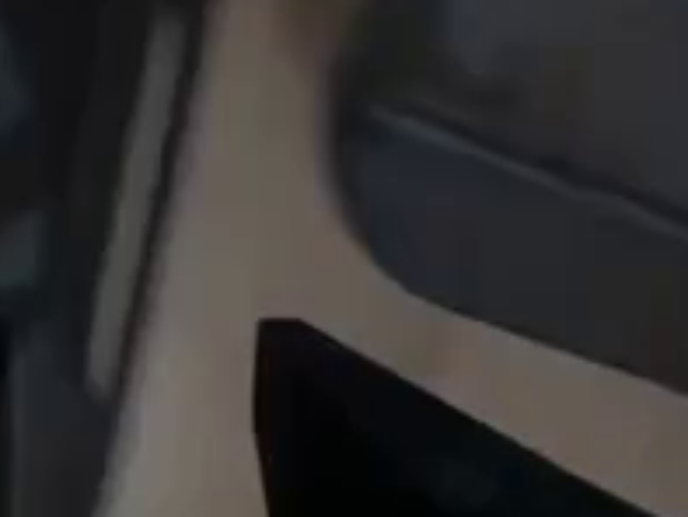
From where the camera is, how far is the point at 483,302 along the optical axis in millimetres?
239

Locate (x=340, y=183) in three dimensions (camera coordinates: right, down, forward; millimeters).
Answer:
(-2, -15, 224)

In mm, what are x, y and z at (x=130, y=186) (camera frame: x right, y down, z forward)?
(-41, -14, 216)

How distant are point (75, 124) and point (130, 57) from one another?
0.02 metres

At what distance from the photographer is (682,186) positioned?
0.24m

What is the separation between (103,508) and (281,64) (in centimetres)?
10.0

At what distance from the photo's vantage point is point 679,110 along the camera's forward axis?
234mm

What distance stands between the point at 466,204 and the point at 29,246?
85 mm

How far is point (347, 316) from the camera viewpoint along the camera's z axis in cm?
23.4

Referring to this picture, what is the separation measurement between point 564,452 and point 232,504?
6.9 cm

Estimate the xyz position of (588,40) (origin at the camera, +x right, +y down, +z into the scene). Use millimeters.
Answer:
(43, -41, 225)

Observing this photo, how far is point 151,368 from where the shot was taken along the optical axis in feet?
0.75

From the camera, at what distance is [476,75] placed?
0.732 ft

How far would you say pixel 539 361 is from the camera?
246 millimetres

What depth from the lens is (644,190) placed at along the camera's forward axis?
0.24 m

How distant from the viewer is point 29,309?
0.22m
